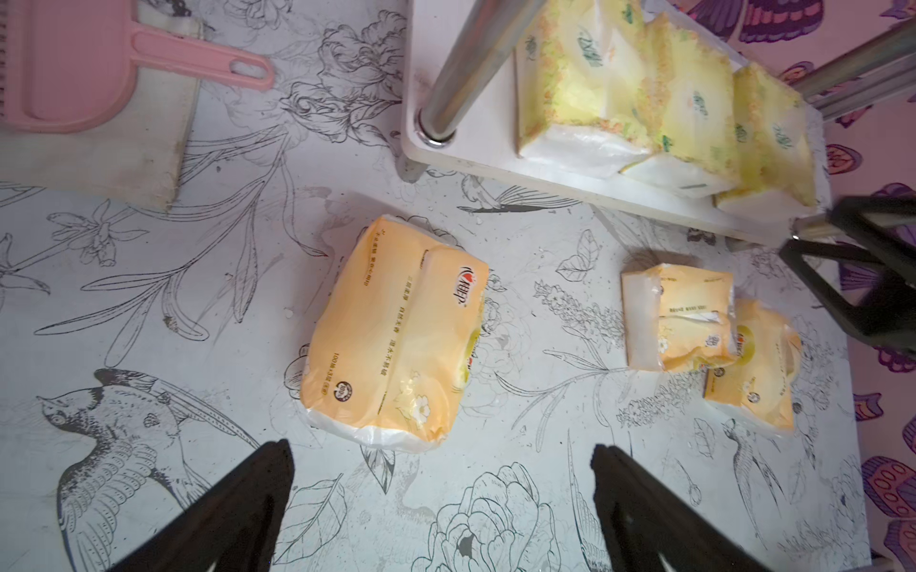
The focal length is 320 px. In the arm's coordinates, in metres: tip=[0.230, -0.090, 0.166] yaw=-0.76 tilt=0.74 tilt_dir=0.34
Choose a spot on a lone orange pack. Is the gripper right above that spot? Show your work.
Lone orange pack: at (398, 332)
Where the gripper would land: (373, 400)
Offset right in the picture ≈ 0.014 m
Offset up in the picture ≈ 0.039 m
Picture right, in the arm's axes = (cos(yaw), sin(yaw)) = (cos(-0.76), sin(-0.76)) = (0.725, -0.689)
Picture up, in the arm's axes = (-sin(yaw), cos(yaw)) = (0.689, 0.725)
Move = offset right × picture right + offset up × picture up = 0.014 × (0.725, -0.689) + 0.039 × (0.689, 0.725) = (0.037, 0.019) m
New position = tip + move = (0.230, -0.090) + (0.037, 0.019) = (0.267, -0.071) m
Distance to move = √(0.037² + 0.019²) = 0.042 m
Lined up (within 0.02 m)? 0.042 ≥ 0.02, so no
